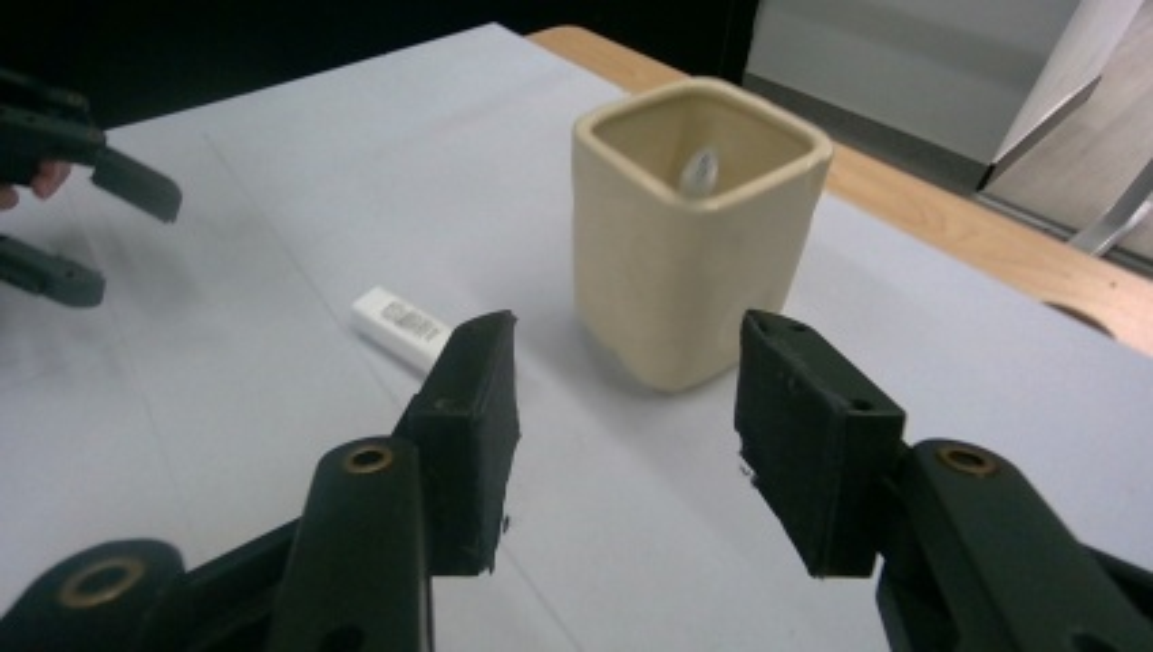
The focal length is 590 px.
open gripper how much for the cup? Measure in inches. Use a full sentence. In reality, the cup is 3.8 inches wide.
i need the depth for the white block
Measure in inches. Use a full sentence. Along the camera's viewing axis, the white block is 11.0 inches out.
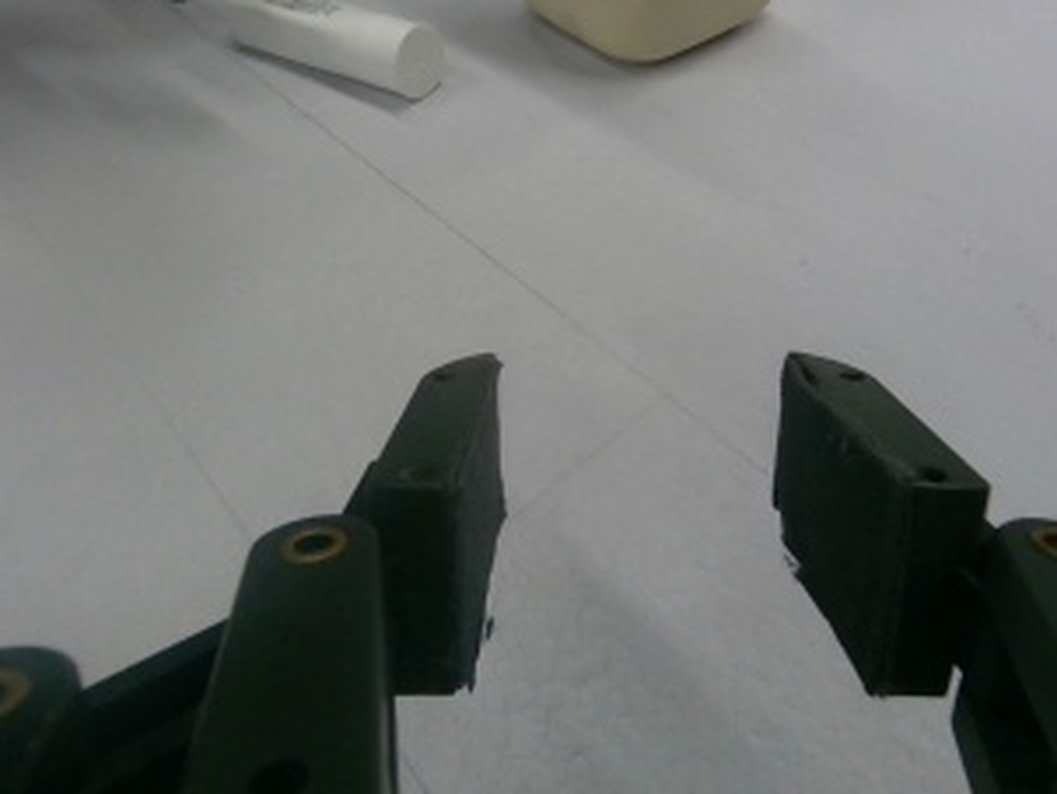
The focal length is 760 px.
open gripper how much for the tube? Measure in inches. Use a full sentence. In reality, the tube is 0.9 inches wide.
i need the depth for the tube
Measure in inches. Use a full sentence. Along the camera's viewing axis, the tube is 10.3 inches out.
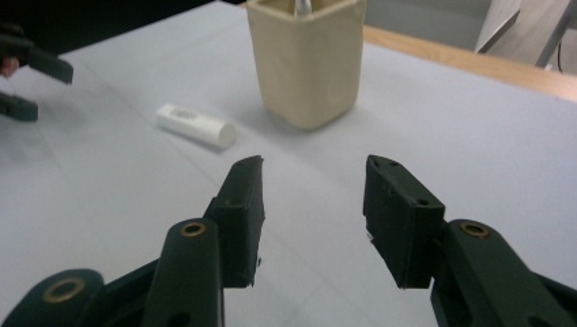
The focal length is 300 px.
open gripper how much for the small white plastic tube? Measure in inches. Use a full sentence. In reality, the small white plastic tube is 1.0 inches wide.
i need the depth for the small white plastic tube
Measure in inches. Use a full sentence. Along the camera's viewing axis, the small white plastic tube is 10.9 inches out.
